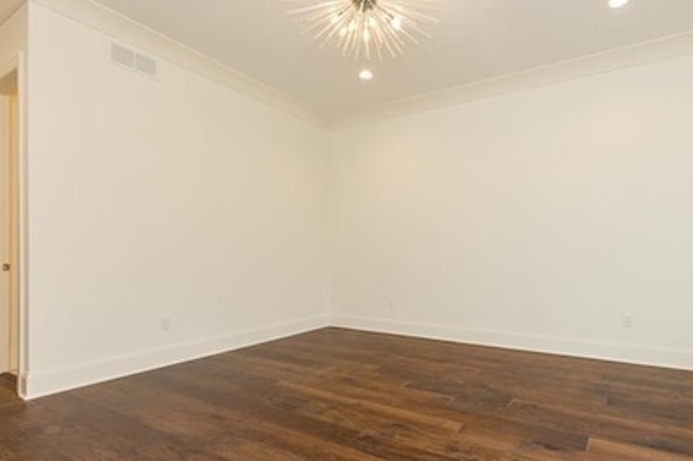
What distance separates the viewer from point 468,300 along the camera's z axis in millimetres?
4072

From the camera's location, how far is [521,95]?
384 centimetres

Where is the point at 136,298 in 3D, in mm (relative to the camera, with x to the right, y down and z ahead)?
(-1685, 605, 3565)

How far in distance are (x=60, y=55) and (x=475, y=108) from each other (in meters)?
3.58

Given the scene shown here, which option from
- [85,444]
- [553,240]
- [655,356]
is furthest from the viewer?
[553,240]

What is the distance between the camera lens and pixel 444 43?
3.40 meters

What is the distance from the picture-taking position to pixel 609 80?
3.30m

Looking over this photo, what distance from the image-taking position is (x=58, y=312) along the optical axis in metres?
3.15

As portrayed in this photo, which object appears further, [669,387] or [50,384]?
[50,384]

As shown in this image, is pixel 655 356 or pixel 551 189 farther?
pixel 551 189

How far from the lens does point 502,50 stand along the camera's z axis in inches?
135

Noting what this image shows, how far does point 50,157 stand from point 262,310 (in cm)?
228

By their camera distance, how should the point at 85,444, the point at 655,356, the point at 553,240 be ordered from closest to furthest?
1. the point at 85,444
2. the point at 655,356
3. the point at 553,240

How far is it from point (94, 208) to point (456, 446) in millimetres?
3180

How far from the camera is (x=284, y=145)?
16.3 ft

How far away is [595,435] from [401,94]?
3.94 metres

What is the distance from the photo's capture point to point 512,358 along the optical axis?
10.8ft

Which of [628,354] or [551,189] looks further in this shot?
[551,189]

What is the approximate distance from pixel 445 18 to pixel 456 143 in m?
1.50

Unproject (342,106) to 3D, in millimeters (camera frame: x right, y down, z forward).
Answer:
(50, -1537, 5092)

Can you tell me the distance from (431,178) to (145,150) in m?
2.82

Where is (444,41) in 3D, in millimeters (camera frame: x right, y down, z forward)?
(911, -1627, 3374)

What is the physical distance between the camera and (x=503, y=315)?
3780 mm
